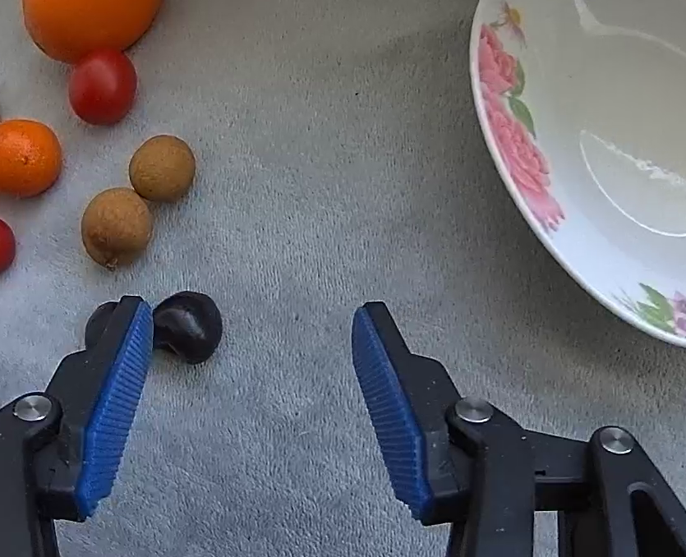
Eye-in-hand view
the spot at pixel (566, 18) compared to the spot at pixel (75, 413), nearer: The spot at pixel (75, 413).
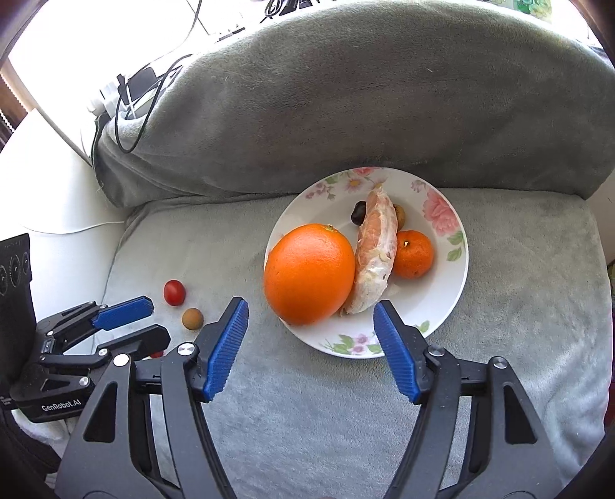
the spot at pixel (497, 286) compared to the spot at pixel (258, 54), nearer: The spot at pixel (258, 54).
